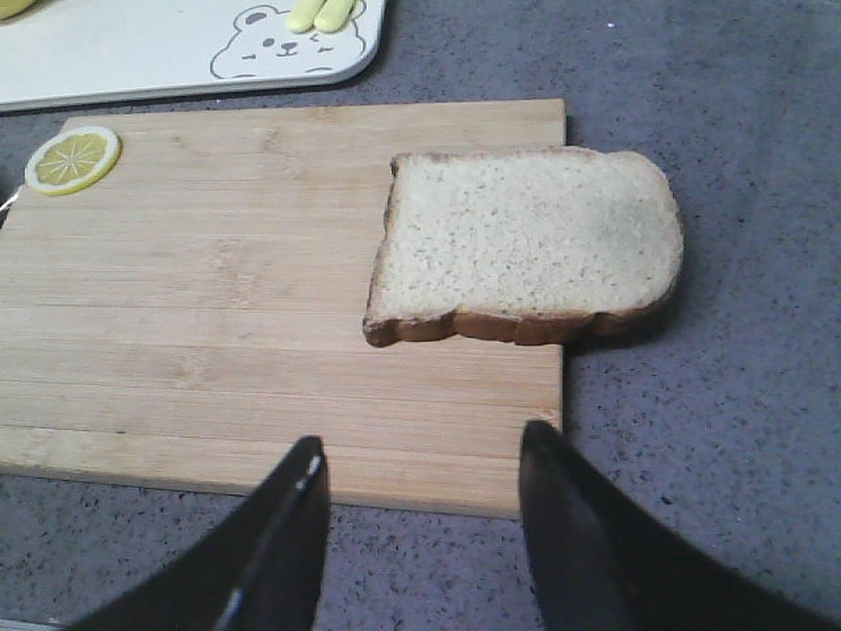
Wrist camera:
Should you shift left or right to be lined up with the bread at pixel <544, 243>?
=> Right.
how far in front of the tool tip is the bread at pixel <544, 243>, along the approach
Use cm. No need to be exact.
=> About 18 cm.
